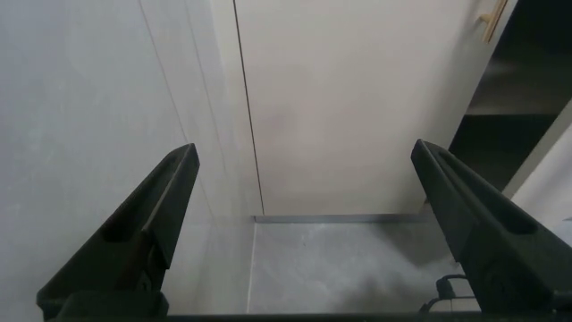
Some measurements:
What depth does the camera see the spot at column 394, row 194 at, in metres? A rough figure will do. Roughly 0.69 m from the viewpoint.
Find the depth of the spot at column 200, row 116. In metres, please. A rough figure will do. 0.35 m from the camera.
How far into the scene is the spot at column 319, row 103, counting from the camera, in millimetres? Close to 506 mm.
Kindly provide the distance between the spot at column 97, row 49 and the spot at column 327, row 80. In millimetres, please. They're about 367 mm apart.
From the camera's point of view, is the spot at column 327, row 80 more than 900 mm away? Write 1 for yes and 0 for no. 0
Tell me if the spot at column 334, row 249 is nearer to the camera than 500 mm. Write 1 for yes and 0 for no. 0
